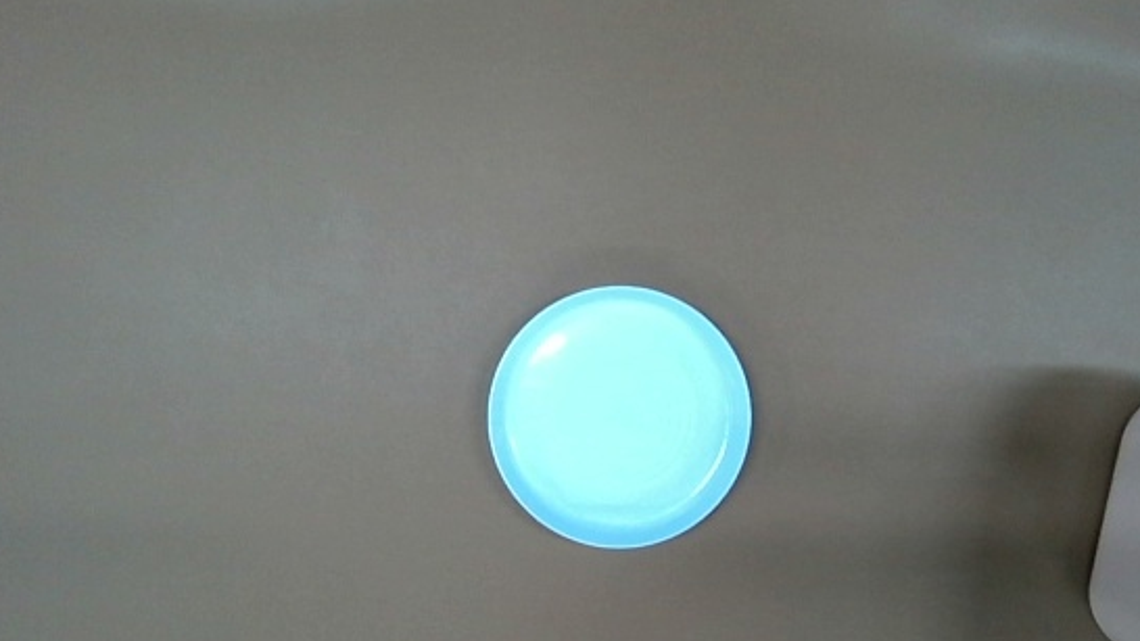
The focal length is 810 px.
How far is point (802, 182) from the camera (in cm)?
57.9
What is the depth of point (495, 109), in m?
0.574
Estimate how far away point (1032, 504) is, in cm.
59.7
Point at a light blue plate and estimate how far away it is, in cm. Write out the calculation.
Location: (621, 416)
Edge pixels: (487, 417), (752, 417)
Size in the image = 752 − 487 = 265 px
Actual size ≈ 18.8 cm
Depth = focal length × actual size ÷ size in the image = 810 × 18.8 ÷ 265 = 57.5 cm
